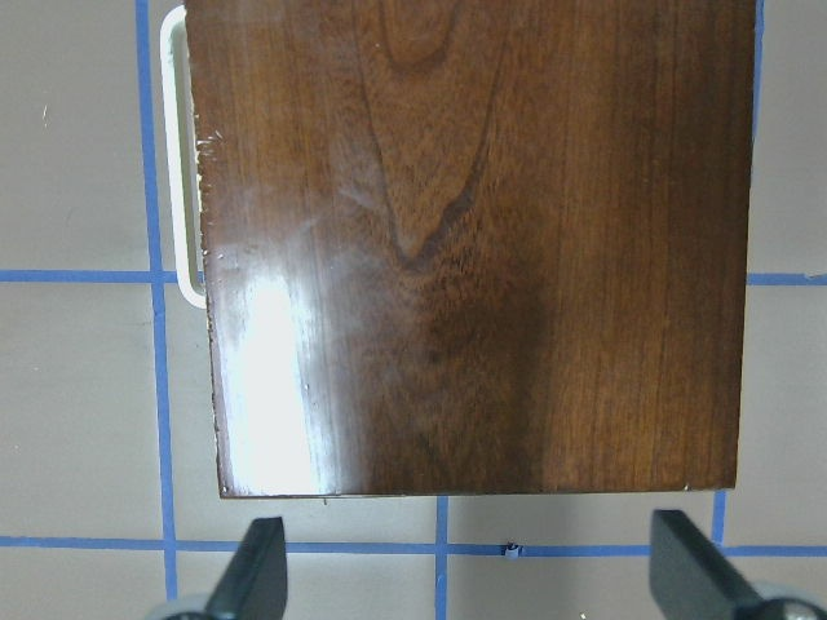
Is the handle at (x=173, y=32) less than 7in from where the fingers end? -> No.
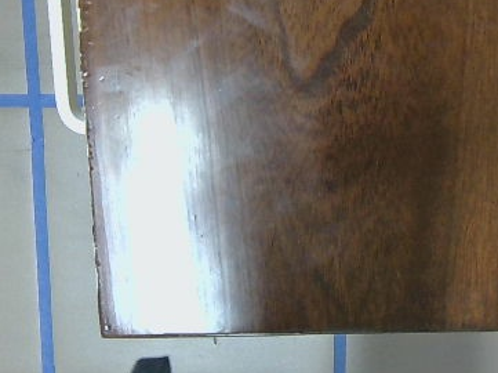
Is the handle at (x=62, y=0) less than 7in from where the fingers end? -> No.
